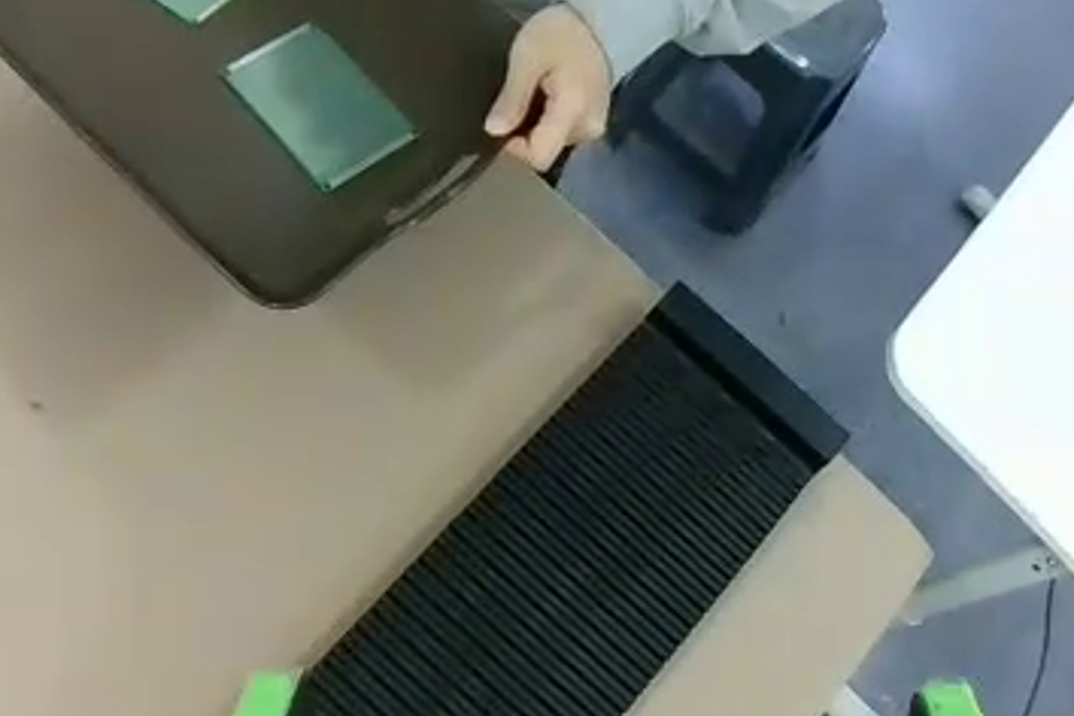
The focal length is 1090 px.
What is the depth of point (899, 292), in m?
2.04
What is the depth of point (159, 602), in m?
0.69
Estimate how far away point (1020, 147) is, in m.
2.25
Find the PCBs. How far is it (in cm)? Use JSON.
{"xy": [317, 101], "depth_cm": 68.3}
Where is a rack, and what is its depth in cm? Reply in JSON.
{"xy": [550, 611], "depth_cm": 74.1}
